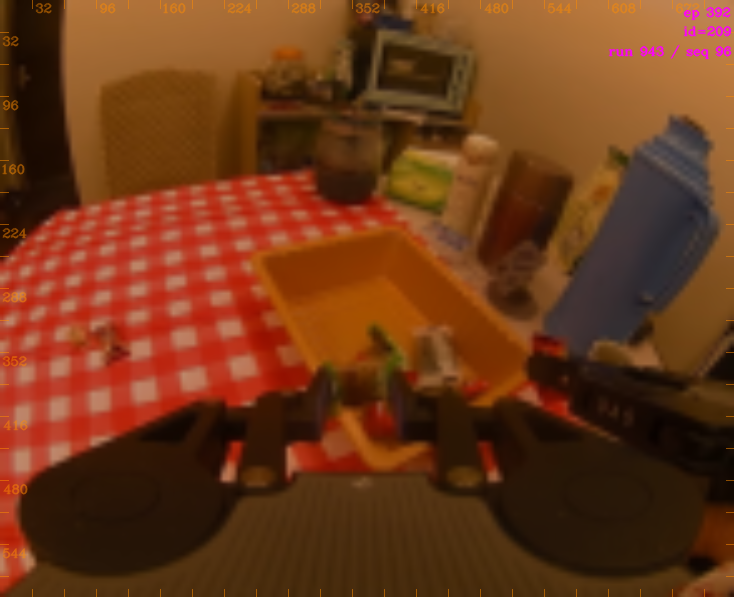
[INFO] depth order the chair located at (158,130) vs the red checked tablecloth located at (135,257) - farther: chair
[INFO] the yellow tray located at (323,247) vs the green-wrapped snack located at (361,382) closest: green-wrapped snack
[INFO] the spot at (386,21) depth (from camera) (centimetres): 94
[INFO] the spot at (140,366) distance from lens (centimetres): 31
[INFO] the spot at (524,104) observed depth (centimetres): 103
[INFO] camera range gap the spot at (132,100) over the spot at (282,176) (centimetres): 11
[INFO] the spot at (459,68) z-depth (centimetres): 115
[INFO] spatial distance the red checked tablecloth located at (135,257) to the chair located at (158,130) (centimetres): 78
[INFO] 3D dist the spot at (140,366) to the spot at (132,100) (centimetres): 101
